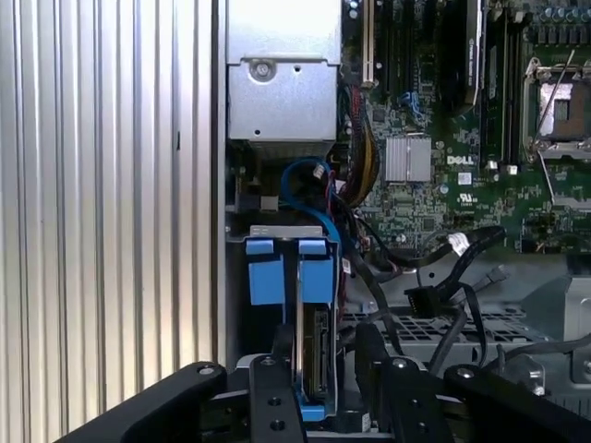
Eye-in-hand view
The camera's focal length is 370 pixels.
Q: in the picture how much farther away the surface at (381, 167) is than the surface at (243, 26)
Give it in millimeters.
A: 149 millimeters
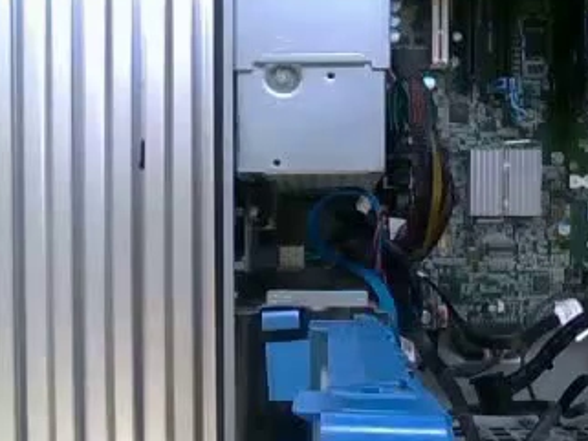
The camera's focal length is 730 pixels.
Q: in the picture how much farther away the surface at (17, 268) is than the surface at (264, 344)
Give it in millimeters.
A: 155 millimeters
